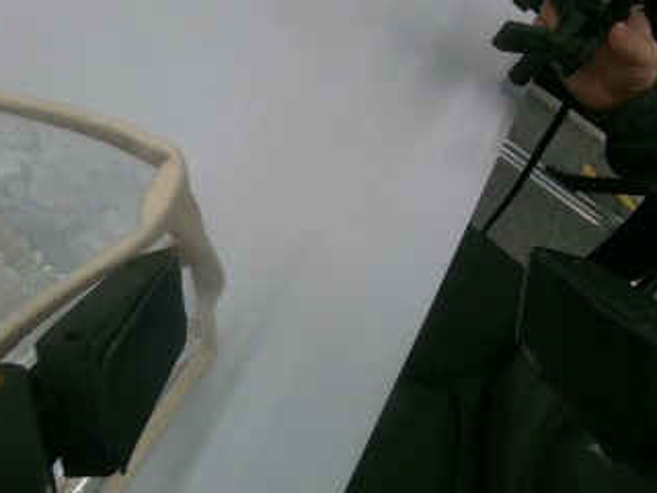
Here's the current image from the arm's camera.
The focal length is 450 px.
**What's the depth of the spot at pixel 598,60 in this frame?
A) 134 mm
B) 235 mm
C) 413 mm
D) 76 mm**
C

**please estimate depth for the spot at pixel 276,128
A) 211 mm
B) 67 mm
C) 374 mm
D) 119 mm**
C

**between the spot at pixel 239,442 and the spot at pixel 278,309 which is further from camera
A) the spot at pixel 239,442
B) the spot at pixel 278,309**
B

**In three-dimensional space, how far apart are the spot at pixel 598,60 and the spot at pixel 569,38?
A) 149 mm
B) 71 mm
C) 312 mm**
B

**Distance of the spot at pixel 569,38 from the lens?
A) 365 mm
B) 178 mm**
A

